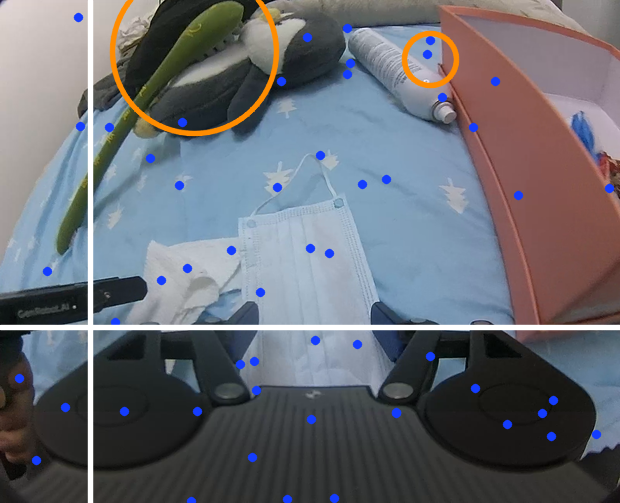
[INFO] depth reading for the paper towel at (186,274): 18.4cm
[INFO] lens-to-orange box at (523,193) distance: 14.8cm
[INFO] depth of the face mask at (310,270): 21.5cm
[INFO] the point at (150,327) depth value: 8.0cm
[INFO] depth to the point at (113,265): 26.8cm
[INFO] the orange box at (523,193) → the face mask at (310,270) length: 16.2cm
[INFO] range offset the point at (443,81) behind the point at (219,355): 18.3cm
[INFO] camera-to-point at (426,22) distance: 43.5cm
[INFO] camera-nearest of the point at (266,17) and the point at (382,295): the point at (382,295)
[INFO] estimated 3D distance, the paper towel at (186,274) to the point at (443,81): 30.8cm
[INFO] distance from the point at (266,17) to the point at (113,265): 37.4cm
